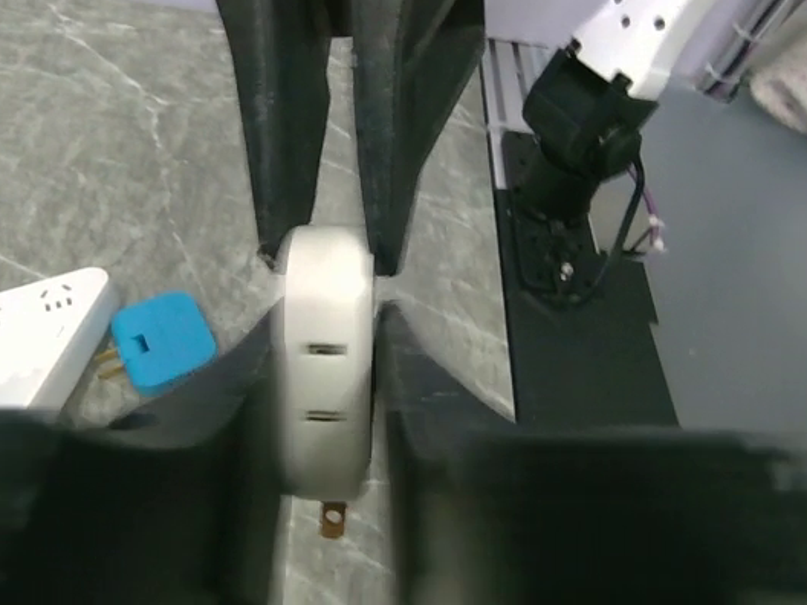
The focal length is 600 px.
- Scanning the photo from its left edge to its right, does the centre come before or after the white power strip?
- after
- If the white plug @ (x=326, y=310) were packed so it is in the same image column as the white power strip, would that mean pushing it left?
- yes
